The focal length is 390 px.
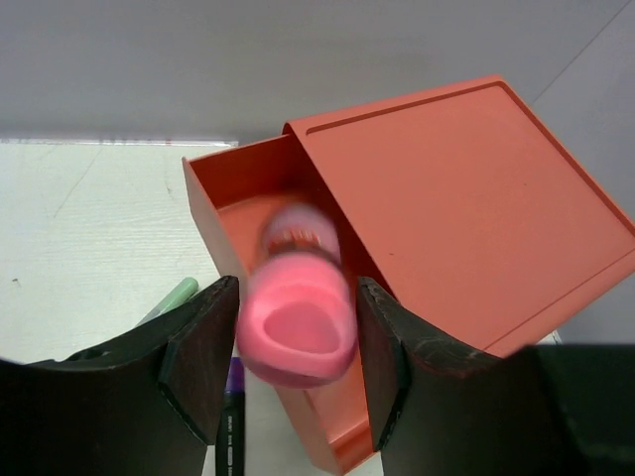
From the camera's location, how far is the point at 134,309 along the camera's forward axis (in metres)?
0.383

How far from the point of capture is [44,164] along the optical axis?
431 millimetres

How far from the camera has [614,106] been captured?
17.85 inches

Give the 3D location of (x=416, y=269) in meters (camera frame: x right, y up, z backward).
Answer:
(0.059, -0.015, -0.215)

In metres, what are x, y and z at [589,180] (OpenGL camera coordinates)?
(0.205, 0.045, -0.283)

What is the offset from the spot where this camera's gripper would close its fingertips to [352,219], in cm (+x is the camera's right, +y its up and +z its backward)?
(2.9, 2.9, -7.2)

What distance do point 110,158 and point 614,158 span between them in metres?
0.595

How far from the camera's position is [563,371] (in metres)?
0.034

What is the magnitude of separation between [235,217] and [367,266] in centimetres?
10.8

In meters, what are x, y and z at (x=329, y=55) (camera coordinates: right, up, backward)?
(0.022, 0.206, -0.427)

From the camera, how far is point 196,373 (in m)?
0.102

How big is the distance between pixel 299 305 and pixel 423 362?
7.1 centimetres

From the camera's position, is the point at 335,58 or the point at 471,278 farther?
the point at 335,58

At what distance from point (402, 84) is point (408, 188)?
29.9 cm

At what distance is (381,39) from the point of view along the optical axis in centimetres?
42.1

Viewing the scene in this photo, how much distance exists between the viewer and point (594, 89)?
0.474 metres

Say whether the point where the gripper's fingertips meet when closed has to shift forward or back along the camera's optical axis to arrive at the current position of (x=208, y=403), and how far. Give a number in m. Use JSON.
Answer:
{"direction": "back", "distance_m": 0.036}

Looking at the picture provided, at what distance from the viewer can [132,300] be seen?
1.267 ft

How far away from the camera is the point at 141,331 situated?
0.297 feet

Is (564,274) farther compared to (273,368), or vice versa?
(564,274)

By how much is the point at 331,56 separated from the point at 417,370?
427 mm

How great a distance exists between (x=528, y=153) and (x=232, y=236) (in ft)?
0.735

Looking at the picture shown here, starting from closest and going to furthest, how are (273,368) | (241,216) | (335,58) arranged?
(273,368) < (241,216) < (335,58)

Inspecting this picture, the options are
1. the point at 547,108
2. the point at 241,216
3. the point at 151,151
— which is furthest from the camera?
the point at 547,108

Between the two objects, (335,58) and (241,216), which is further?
(335,58)

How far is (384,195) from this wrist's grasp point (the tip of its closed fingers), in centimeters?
10.9

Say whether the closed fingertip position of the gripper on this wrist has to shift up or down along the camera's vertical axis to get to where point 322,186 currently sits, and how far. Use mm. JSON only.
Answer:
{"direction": "up", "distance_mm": 50}
